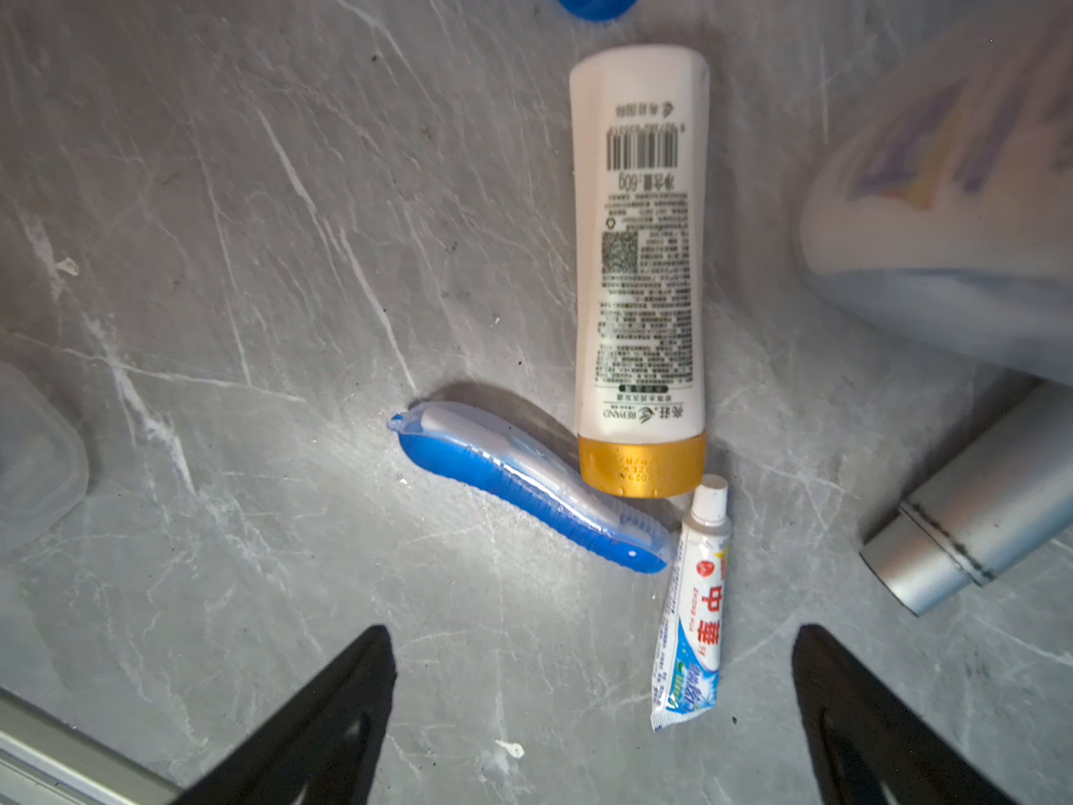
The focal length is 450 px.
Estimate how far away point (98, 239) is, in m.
0.157
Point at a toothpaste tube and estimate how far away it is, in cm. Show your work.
Pixel: (685, 675)
Opposite edges: (665, 601), (723, 606)
Size in the image = √((723 − 665)² + (606 − 601)²) = 58 px
Real size ≈ 2.1 cm
Distance from the camera = focal length × real size / size in the image = 450 × 2.1 / 58 = 16.3 cm
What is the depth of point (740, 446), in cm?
16.6
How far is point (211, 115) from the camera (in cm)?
14.6
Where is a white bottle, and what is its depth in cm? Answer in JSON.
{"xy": [640, 90], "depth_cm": 11.6}
